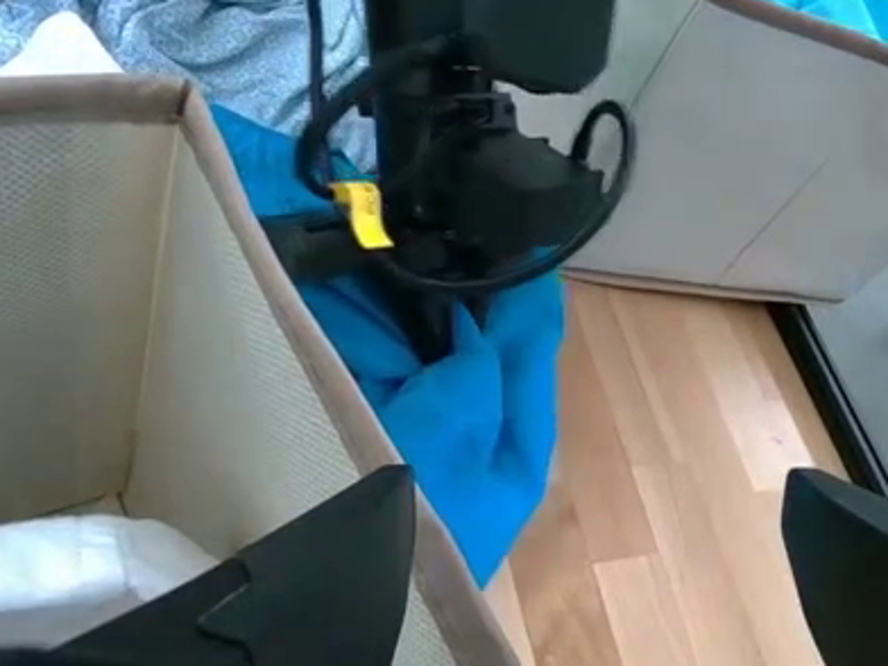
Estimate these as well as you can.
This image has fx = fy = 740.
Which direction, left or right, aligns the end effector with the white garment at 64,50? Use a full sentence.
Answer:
The side of the gripper that the white garment at 64,50 is on is the left.
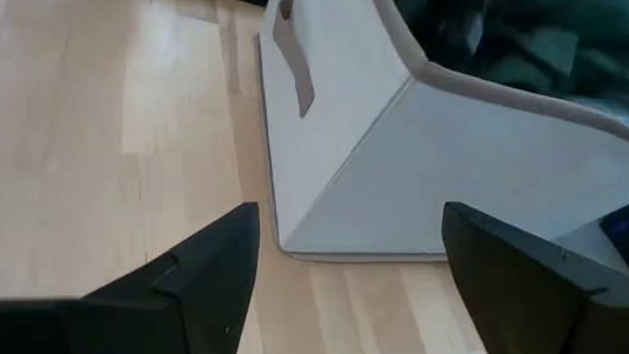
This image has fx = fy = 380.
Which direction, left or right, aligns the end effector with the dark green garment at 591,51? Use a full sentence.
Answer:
The side of the gripper that the dark green garment at 591,51 is on is the right.
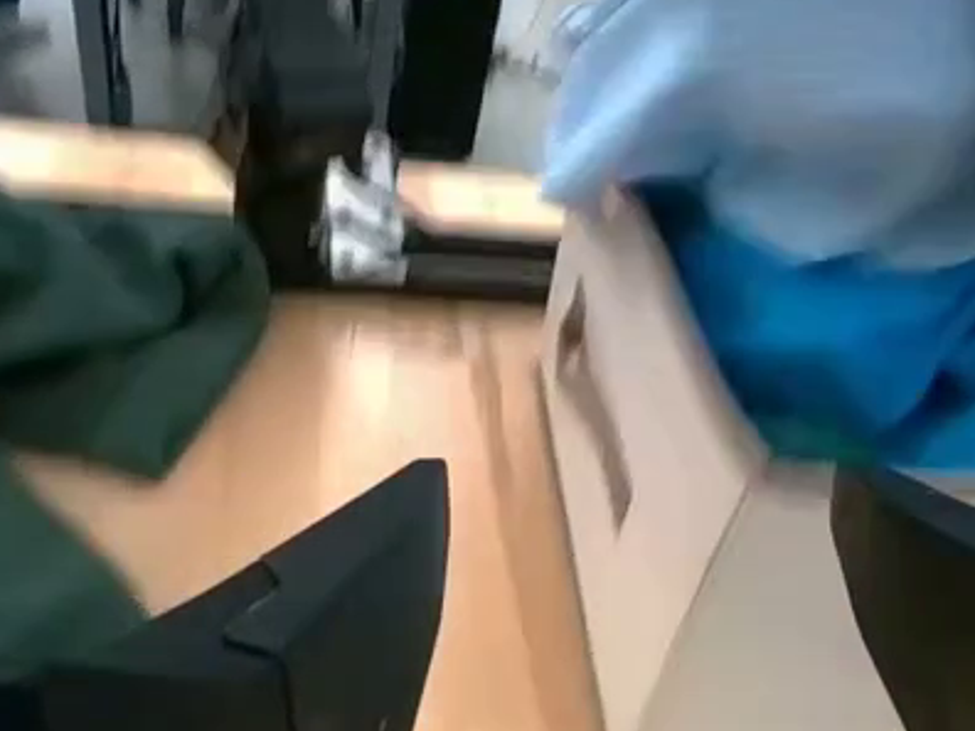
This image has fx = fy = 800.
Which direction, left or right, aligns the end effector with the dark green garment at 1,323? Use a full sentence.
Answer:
The side of the gripper that the dark green garment at 1,323 is on is the left.
